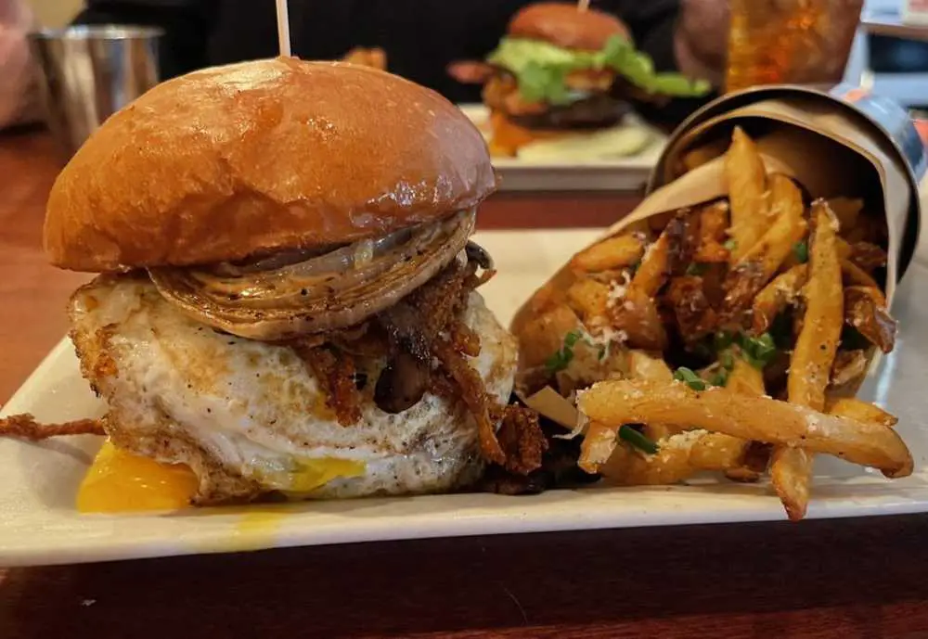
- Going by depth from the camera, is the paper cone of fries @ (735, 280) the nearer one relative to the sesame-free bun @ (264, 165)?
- nope
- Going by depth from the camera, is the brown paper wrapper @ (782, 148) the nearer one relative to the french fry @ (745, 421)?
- nope
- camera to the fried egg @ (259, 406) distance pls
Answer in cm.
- 31.0 cm
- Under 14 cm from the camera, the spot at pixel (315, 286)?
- nope
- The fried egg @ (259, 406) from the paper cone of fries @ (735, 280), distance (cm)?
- 14.5 cm
